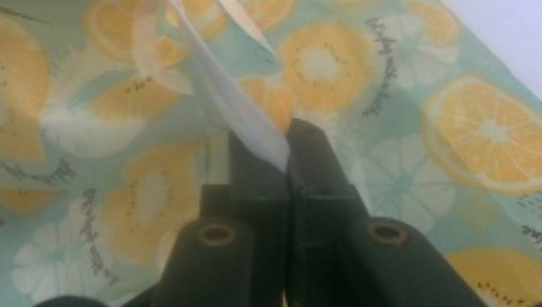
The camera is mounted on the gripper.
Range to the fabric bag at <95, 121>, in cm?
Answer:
Looks like 15.7 centimetres.
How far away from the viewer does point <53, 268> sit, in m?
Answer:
I'd say 0.181 metres.
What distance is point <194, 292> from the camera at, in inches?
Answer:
Estimated at 2.4 inches.
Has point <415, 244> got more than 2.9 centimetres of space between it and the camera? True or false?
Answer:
true
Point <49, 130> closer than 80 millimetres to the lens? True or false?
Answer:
false
